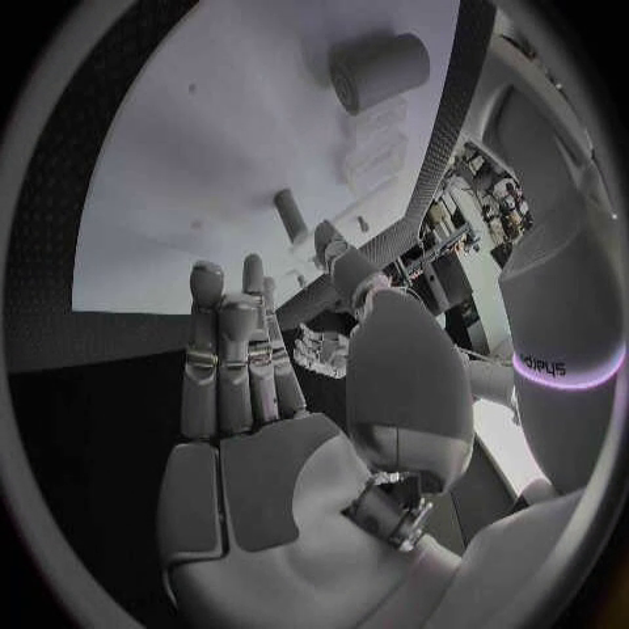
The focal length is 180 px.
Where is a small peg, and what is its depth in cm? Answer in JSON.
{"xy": [291, 214], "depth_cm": 12.7}
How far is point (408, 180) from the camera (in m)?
0.22
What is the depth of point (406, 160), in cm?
17.6
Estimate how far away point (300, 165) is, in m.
0.13
